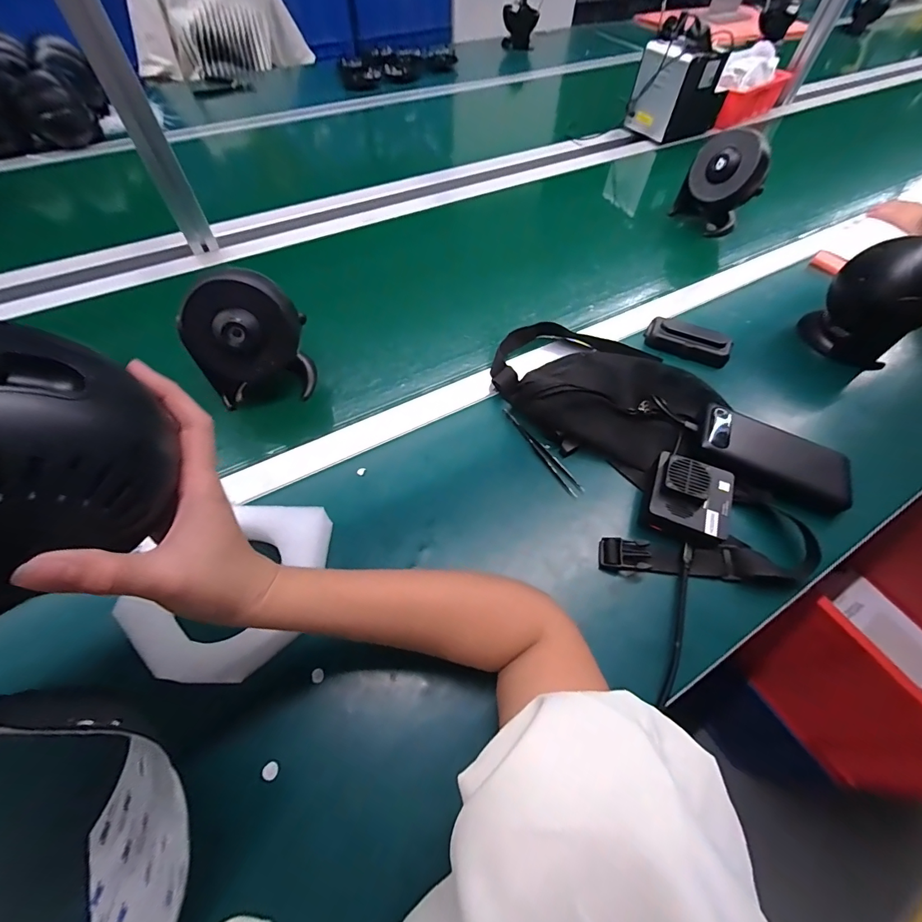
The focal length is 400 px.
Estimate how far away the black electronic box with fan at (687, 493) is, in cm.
39.4
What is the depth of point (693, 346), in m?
0.529
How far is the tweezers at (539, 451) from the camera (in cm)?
44.8
